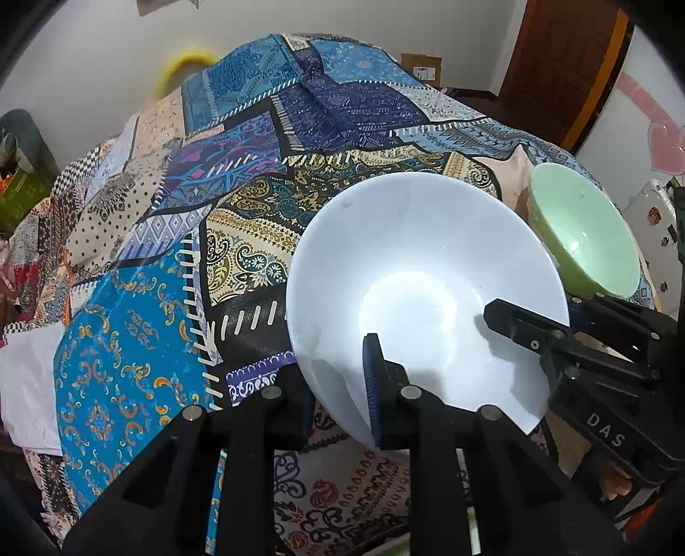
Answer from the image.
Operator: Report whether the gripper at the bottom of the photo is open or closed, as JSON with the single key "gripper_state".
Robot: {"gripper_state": "open"}
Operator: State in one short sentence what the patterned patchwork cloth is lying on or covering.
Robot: The patchwork cloth is covering a bed.
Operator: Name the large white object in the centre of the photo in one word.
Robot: Bowl
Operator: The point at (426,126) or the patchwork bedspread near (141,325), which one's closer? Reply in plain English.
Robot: The patchwork bedspread near (141,325) is closer to the camera.
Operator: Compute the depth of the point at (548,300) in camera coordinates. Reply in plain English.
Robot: The point at (548,300) sits about 11.1 centimetres away.
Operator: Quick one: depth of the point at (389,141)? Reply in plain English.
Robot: Depth: 28.5 centimetres.
